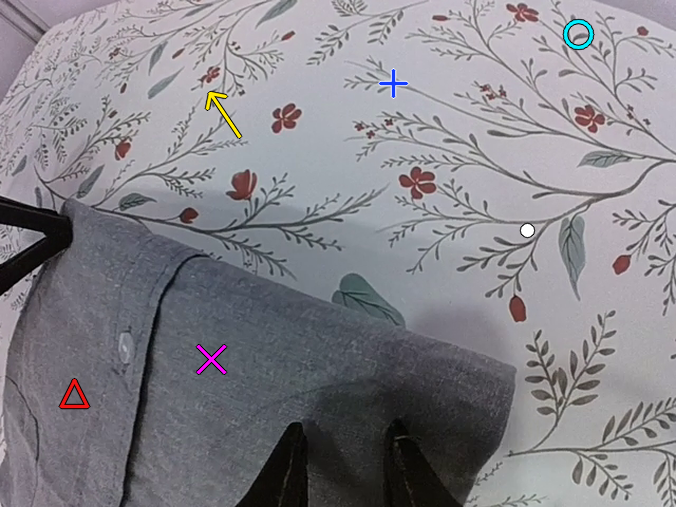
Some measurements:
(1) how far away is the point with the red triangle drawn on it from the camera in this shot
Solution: Roughly 14.0 cm from the viewpoint.
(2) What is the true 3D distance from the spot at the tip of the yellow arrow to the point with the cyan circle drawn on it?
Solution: Roughly 21.2 cm.
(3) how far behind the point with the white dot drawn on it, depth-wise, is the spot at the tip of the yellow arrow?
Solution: It's 6.0 cm farther away.
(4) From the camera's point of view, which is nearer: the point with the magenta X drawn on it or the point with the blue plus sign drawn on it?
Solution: Going with the point with the magenta X drawn on it.
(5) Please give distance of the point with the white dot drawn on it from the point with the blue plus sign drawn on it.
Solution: About 9.1 cm.
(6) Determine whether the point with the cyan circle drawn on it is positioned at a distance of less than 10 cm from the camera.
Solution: No
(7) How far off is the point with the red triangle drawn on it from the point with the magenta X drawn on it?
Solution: The distance is about 10.3 cm.
